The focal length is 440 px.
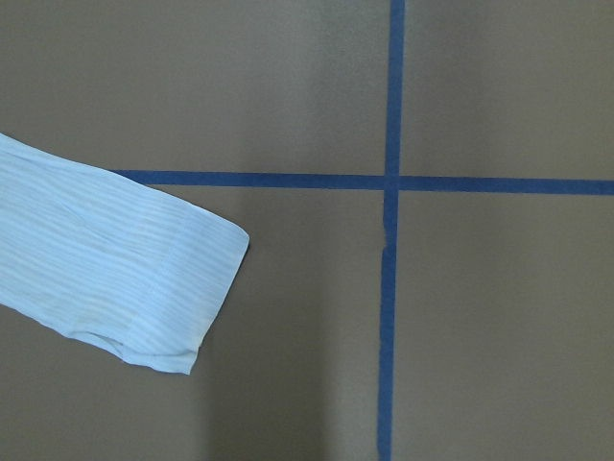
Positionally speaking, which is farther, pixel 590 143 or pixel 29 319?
pixel 29 319

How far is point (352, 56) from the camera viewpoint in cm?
31.0

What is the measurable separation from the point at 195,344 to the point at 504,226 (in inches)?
8.94

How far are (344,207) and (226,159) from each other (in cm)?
9.1

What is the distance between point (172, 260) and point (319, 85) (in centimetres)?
16.2

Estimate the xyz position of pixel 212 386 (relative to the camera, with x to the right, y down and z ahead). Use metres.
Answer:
(-0.067, 0.111, 0.313)

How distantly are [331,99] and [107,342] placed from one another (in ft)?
0.774

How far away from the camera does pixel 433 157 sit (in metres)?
0.303

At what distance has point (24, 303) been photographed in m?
0.327

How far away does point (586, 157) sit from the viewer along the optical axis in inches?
11.55

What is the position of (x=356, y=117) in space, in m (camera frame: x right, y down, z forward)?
(0.034, -0.077, 0.309)

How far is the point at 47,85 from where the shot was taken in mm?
331

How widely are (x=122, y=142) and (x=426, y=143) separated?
0.218 metres

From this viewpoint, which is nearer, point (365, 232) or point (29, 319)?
point (365, 232)

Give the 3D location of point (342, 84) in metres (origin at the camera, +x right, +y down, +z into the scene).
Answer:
(0.024, -0.101, 0.310)

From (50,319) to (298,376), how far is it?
187mm

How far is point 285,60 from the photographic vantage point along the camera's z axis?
315mm

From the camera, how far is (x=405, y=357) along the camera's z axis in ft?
0.986

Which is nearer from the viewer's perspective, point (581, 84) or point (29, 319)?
point (581, 84)

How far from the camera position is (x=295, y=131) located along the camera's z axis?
0.312 metres

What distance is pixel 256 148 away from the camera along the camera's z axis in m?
0.315
